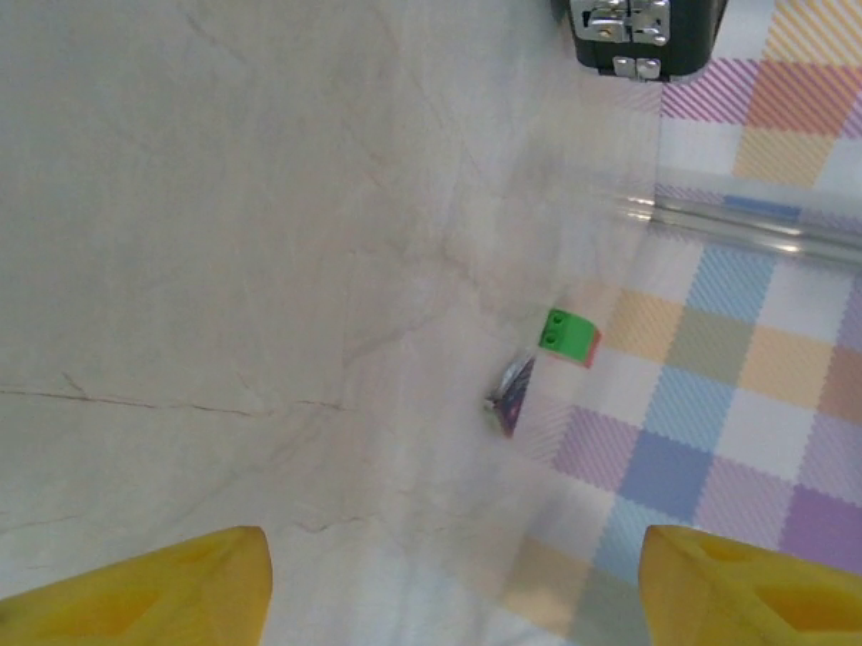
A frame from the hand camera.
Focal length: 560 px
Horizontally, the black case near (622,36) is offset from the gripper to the right.
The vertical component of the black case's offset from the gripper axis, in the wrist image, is 87 mm up.
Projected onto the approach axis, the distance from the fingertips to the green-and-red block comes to 317 mm.
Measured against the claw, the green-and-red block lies right.
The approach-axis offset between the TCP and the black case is 208 mm.
